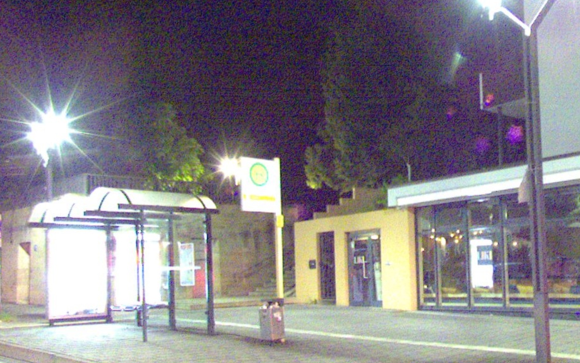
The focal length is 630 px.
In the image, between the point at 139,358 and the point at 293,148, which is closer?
the point at 139,358

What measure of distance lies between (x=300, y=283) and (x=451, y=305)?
6.35 meters

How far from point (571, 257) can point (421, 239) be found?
5.33 m

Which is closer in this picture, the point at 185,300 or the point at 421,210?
the point at 421,210

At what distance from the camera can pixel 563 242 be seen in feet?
60.8

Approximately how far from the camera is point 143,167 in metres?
33.7

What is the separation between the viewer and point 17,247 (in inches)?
974

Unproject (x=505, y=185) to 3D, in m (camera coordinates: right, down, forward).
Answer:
(4.77, 0.06, 13.50)

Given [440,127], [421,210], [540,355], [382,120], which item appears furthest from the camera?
[382,120]

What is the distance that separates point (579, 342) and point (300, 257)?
39.7 ft

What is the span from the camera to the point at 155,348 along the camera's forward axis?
1079 centimetres

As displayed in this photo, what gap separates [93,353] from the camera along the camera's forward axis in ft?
33.7

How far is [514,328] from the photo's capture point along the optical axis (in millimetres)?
11640

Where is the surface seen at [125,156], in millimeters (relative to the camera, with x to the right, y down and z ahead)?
(-8026, -1110, 33694)

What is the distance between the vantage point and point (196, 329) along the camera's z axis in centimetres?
1409

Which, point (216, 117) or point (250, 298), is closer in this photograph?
point (250, 298)

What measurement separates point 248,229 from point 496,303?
1246cm

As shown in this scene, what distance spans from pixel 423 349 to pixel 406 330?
2611 mm

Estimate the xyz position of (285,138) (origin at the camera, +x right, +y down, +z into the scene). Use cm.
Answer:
(-25, -431, 6762)

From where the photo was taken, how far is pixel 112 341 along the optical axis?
12098 millimetres

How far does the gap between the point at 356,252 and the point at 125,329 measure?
7207 millimetres

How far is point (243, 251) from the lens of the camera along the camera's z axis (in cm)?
2478

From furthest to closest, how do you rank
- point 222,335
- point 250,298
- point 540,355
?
point 250,298 → point 222,335 → point 540,355
